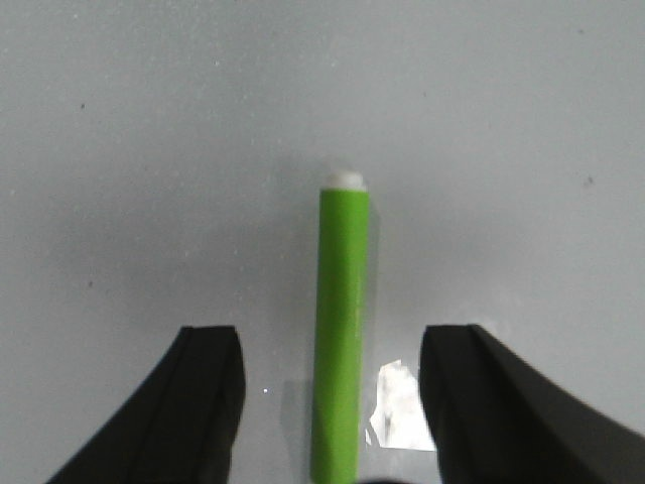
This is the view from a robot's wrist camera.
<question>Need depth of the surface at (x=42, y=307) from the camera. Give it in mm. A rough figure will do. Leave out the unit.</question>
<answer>174</answer>
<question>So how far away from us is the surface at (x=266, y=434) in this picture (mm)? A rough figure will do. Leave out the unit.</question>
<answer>174</answer>
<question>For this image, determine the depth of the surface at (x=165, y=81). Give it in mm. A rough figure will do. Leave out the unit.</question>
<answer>172</answer>
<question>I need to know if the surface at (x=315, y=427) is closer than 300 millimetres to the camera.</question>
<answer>Yep</answer>
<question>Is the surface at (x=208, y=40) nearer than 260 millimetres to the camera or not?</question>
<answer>Yep</answer>
